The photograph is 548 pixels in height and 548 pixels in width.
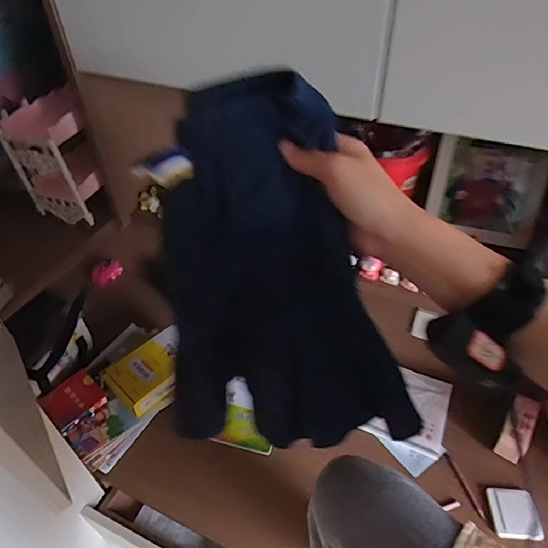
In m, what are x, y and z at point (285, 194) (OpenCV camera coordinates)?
(0.010, -0.064, 0.356)

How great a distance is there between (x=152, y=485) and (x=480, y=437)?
0.709 meters

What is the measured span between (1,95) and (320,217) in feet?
2.265

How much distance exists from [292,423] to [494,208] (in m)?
0.516

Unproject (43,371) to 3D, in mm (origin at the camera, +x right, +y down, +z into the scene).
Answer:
(-489, 207, 930)

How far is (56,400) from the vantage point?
3.302 feet

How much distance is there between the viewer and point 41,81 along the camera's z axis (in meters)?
0.833

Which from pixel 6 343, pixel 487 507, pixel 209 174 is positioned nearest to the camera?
pixel 209 174

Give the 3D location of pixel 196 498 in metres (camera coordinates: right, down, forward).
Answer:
(-0.156, 0.452, 0.884)

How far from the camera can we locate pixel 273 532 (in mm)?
855

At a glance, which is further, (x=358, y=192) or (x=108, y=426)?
(x=108, y=426)

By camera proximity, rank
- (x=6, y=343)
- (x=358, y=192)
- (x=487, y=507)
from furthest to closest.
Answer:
(x=487, y=507), (x=6, y=343), (x=358, y=192)

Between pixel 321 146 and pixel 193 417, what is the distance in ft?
0.913

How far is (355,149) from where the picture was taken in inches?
12.95

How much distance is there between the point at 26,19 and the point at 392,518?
921 millimetres

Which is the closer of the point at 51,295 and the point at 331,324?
the point at 331,324

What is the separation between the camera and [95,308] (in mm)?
1372

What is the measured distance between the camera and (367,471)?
482 millimetres

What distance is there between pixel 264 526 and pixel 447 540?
0.530m

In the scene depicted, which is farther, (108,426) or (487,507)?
(108,426)

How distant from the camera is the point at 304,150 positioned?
0.334 meters

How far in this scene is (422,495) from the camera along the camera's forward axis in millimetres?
469

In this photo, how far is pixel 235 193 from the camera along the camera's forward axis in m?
0.362
